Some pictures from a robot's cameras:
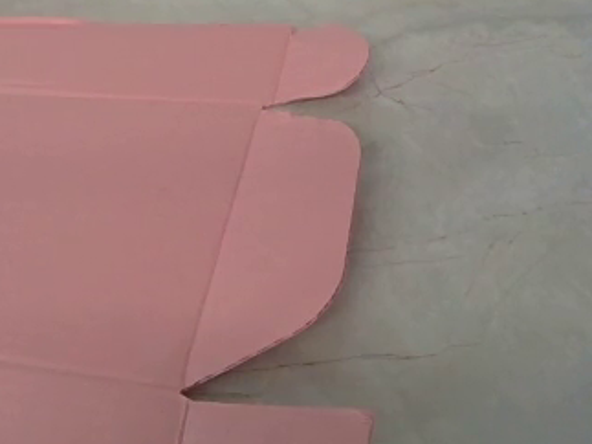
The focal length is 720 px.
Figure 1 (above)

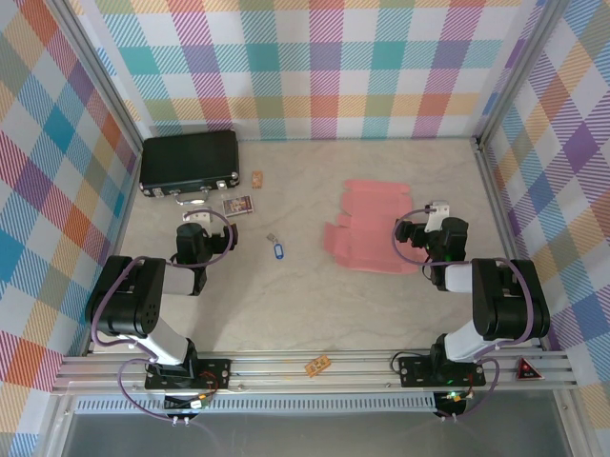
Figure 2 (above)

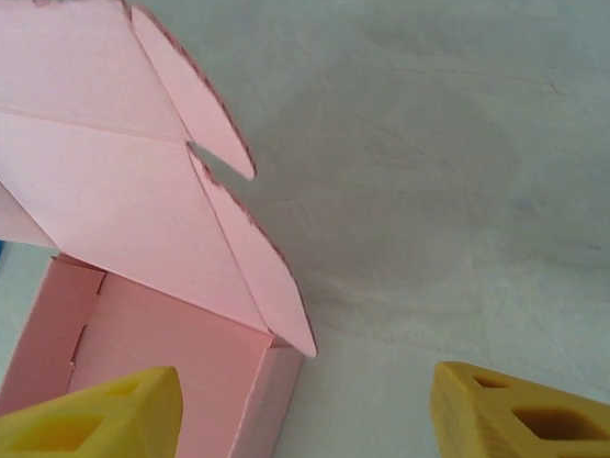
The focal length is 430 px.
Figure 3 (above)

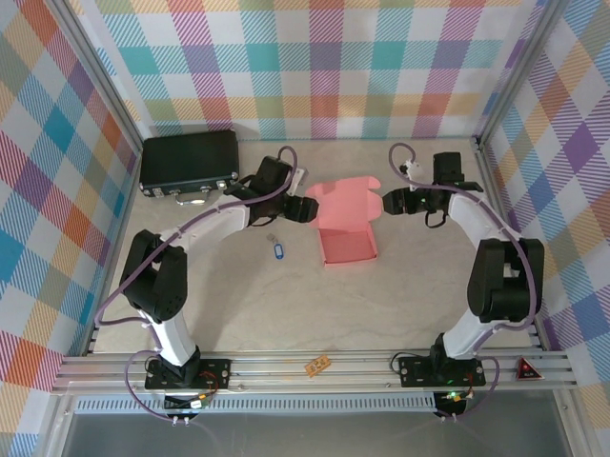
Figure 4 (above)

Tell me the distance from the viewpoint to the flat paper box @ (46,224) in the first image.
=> about 21.4 centimeters
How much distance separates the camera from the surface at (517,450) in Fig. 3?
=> about 6.0 centimeters
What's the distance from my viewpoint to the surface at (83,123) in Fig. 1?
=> about 23.9 centimeters
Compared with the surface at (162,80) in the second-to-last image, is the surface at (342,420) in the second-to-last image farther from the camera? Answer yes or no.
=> yes
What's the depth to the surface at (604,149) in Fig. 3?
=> about 19.5 centimeters
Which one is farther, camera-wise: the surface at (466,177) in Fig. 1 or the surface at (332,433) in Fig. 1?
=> the surface at (466,177) in Fig. 1
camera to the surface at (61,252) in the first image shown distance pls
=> about 20.7 centimeters
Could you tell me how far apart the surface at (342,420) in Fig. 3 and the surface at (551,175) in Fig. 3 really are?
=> about 15.2 centimeters
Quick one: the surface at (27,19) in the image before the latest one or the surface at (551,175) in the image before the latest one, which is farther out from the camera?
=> the surface at (551,175) in the image before the latest one
